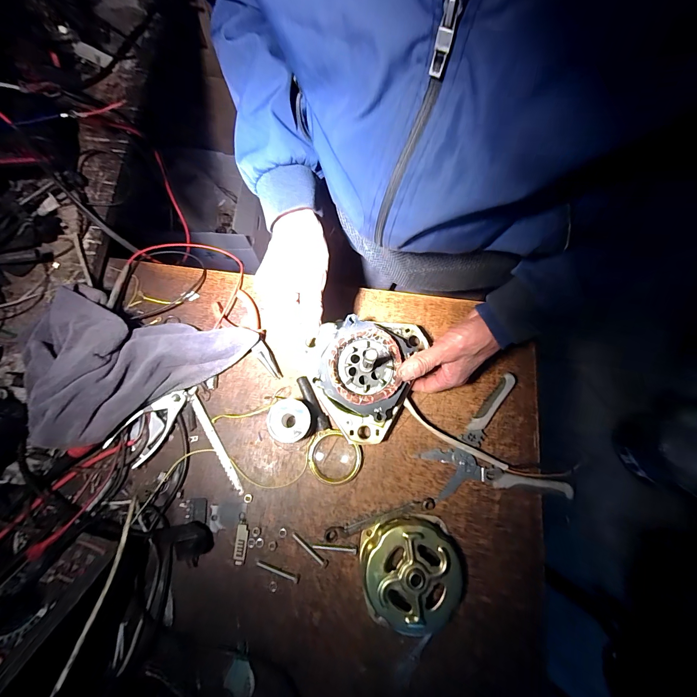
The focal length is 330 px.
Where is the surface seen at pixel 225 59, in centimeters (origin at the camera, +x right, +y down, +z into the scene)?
(-12.0, -28.0, 31.8)

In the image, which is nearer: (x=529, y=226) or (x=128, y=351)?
(x=529, y=226)

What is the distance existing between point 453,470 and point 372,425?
12.6 cm

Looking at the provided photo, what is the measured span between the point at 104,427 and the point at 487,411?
1.573 feet

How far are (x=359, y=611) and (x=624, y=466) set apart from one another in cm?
138.8

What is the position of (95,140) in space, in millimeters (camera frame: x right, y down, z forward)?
(-400, -328, 517)

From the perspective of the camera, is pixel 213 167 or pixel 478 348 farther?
pixel 213 167

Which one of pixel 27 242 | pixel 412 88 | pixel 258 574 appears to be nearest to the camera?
pixel 412 88

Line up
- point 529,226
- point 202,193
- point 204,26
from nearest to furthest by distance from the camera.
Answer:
point 529,226
point 204,26
point 202,193

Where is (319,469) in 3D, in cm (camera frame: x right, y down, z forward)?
(-3.9, 16.1, 43.6)

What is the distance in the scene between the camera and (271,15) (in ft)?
0.714

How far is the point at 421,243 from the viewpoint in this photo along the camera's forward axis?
0.279 m

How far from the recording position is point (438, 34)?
0.605 feet

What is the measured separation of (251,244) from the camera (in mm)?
1146

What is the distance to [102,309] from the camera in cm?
42.9

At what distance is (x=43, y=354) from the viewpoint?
0.384 metres

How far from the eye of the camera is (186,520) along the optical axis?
41.0 centimetres

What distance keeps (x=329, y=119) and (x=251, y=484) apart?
411 millimetres

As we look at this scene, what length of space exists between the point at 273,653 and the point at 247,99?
595mm

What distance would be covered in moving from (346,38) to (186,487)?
482 millimetres

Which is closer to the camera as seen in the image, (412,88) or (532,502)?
(412,88)

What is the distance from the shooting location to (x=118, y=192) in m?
0.507

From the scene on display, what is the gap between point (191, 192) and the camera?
3.855 ft
